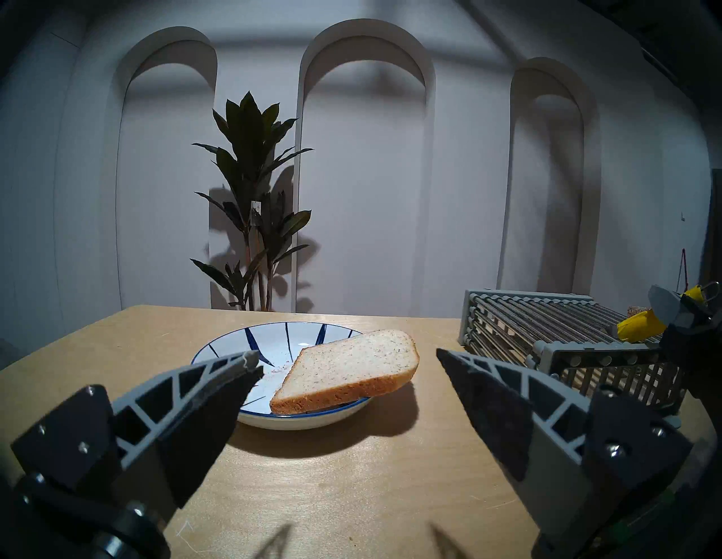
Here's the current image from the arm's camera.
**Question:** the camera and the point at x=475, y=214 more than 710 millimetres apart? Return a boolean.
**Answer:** true

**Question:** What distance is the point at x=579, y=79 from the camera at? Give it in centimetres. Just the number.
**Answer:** 150.8

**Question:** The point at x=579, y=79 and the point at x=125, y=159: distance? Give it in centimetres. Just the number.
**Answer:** 319.8

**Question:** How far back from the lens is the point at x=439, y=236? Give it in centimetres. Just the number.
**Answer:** 162.4

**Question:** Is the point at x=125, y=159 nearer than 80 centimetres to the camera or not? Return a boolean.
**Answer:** false

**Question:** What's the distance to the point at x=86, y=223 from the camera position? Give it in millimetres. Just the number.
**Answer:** 1472

